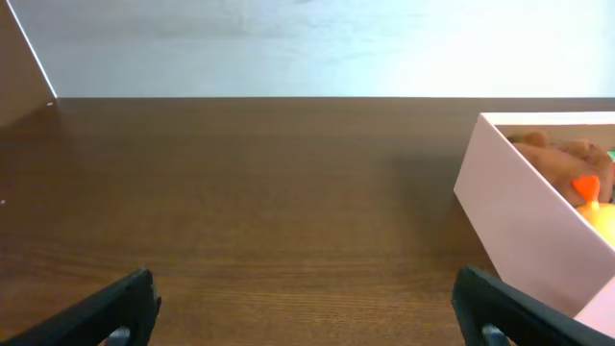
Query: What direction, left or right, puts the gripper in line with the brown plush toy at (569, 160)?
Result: Right, judging by the image.
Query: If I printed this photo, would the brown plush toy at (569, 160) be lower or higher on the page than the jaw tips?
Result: The brown plush toy at (569, 160) is higher in the photo.
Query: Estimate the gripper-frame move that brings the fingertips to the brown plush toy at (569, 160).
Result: Move the gripper 23.4cm right, 3.9cm down and 18.5cm forward.
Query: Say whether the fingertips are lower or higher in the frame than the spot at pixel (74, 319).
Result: The fingertips are higher in the frame.
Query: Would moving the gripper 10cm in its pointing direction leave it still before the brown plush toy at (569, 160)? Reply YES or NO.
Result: YES
